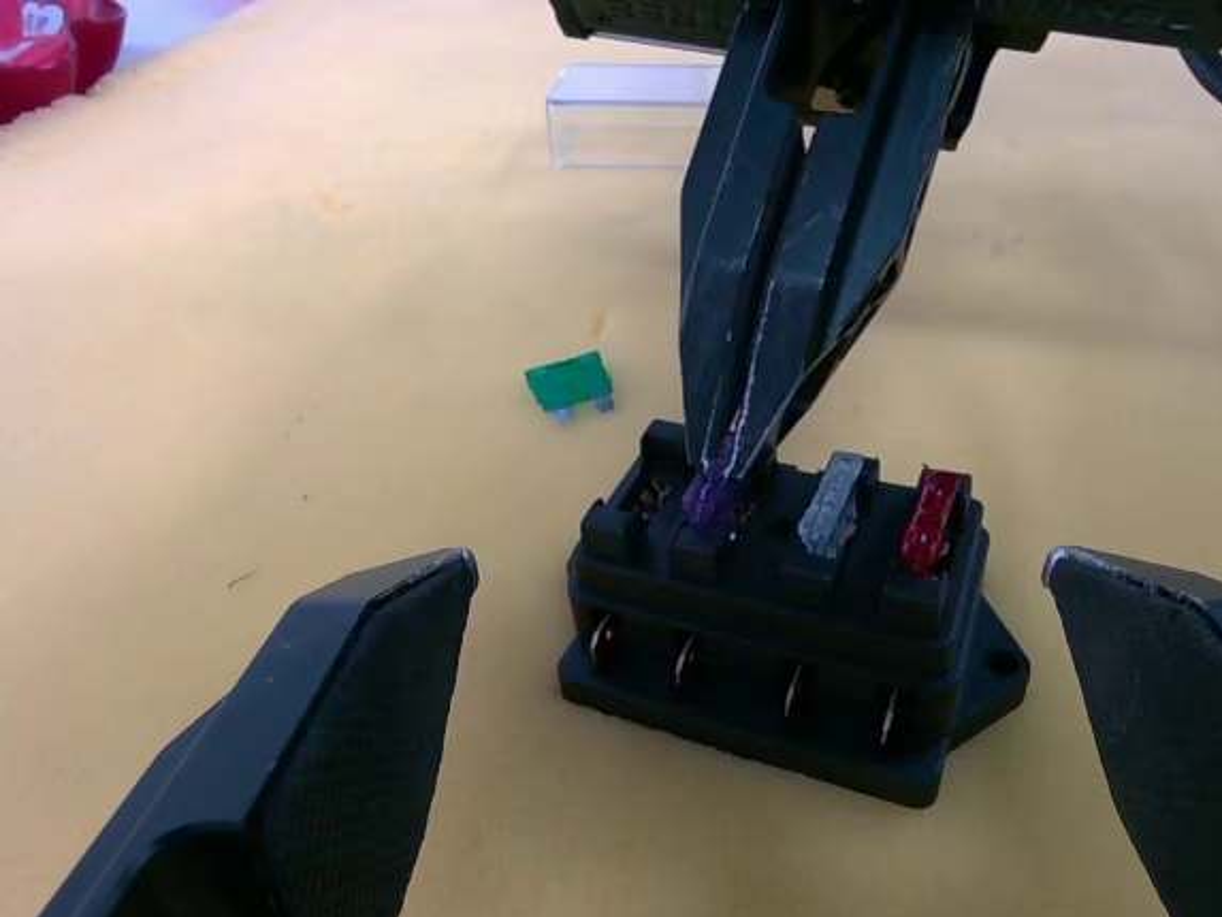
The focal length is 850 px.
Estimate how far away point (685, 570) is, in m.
0.128
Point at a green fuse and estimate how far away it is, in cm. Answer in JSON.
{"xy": [561, 384], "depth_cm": 20.4}
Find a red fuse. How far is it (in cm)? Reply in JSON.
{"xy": [926, 534], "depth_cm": 12.0}
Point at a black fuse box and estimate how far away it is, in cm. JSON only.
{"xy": [849, 666], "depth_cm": 12.3}
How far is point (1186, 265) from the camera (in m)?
0.234
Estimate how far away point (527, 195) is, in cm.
28.4
